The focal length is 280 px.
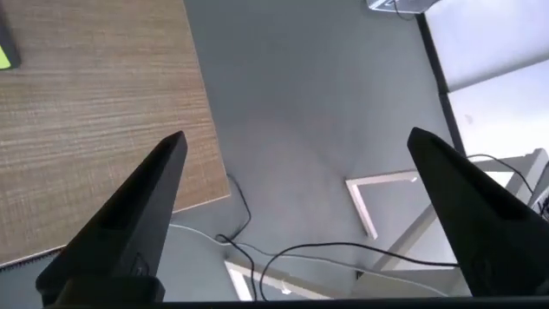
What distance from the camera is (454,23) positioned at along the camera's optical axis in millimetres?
2191

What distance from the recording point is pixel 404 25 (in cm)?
209.3

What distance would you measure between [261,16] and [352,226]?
1.105 meters

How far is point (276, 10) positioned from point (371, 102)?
758 mm

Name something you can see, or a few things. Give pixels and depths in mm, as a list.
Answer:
- floor [292,214]: 1210 mm

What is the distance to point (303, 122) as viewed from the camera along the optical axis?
133.4cm

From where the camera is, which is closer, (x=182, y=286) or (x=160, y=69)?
(x=160, y=69)

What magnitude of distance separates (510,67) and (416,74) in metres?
0.640

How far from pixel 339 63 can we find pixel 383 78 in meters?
0.408

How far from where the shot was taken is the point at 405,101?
6.229 feet

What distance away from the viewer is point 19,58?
19.9 centimetres

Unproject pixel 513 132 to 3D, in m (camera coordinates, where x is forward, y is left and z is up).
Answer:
(2.012, -1.721, 0.159)

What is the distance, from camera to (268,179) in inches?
45.93

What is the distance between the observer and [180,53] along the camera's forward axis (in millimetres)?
270

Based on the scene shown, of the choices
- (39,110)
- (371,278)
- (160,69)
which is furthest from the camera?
(371,278)

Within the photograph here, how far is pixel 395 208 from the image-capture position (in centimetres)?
164.0

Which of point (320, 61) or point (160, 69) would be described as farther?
point (320, 61)

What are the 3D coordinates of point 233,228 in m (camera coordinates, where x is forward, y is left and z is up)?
(1.050, 0.150, -0.275)
